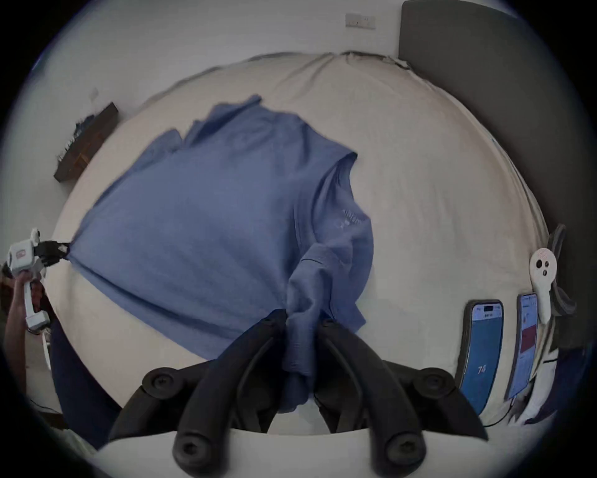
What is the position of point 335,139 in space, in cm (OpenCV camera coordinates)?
(5.4, -14.6, 23.0)

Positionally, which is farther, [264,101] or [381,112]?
[264,101]

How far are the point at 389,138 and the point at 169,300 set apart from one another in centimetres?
39.3

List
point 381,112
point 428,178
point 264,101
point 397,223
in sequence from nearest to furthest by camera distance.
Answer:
point 397,223 < point 428,178 < point 381,112 < point 264,101

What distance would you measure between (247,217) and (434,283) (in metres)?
0.21

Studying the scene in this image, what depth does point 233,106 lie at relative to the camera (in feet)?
0.92

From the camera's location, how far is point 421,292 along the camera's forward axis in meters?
0.15

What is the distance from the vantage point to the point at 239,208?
0.609 feet

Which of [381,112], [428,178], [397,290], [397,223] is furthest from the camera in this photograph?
[381,112]

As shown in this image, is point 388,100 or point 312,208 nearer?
point 312,208

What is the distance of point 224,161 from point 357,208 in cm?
19.0

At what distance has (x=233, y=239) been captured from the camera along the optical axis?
0.18 m

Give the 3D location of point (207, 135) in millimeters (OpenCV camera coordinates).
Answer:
(-166, -190, 261)

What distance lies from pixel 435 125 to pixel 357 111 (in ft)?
0.61

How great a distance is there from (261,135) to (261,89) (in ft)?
0.87

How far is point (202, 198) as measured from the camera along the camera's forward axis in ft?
0.66

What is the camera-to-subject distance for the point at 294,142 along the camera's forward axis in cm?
22.0

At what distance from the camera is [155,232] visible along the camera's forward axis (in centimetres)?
19.8

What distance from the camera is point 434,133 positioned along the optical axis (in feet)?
0.79

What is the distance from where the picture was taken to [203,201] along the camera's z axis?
0.20m

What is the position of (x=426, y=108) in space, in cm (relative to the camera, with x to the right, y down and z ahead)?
(32.4, -33.1, 28.7)

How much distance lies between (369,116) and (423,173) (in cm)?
15.3

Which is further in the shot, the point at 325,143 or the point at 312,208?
the point at 325,143
